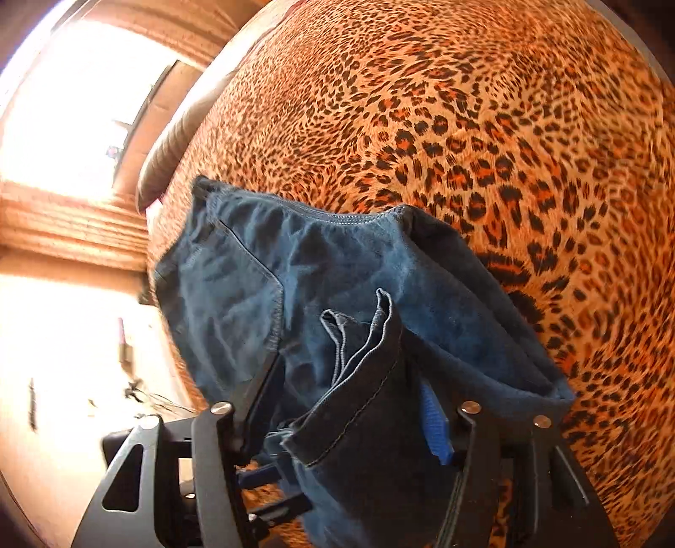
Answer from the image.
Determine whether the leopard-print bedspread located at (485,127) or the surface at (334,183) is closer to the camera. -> leopard-print bedspread located at (485,127)
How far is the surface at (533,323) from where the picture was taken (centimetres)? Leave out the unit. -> 11.7
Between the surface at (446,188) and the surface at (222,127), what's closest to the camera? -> surface at (446,188)
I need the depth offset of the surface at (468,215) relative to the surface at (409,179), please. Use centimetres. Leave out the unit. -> -2.4
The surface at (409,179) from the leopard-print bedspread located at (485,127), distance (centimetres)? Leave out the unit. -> 7.0
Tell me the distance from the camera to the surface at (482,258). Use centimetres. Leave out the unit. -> 13.7
